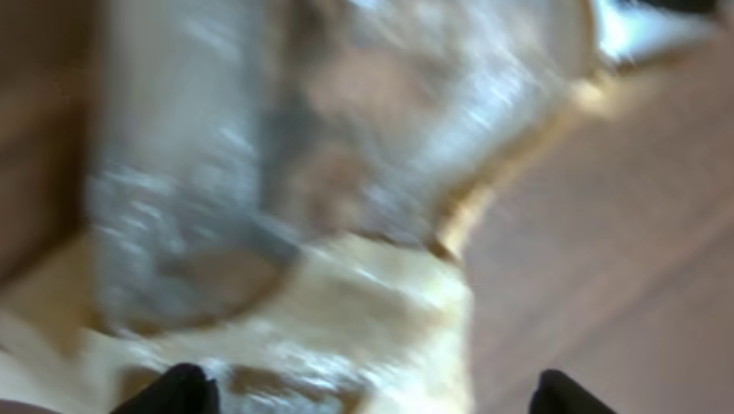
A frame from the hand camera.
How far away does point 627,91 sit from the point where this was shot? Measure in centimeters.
Approximately 18.3 centimeters.
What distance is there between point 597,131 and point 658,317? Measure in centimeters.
Approximately 9.4 centimeters.
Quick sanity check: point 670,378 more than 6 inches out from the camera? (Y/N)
Y.
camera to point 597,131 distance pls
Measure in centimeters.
Approximately 18.7 centimeters.
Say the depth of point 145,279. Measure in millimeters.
Approximately 146 millimeters.
